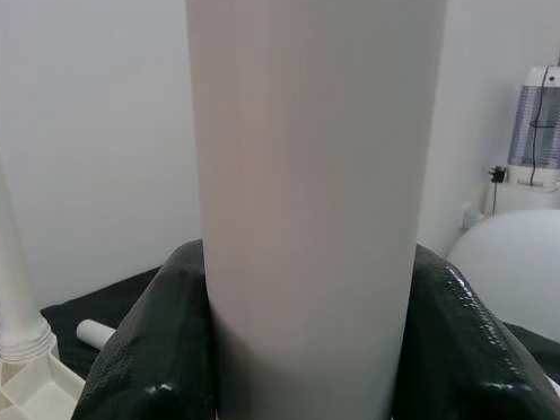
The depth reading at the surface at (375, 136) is 2 inches.
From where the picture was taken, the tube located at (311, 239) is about 2 inches away.
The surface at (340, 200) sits 2 inches from the camera.
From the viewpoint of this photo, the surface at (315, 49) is 2 inches away.
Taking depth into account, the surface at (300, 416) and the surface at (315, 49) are 2 inches apart.
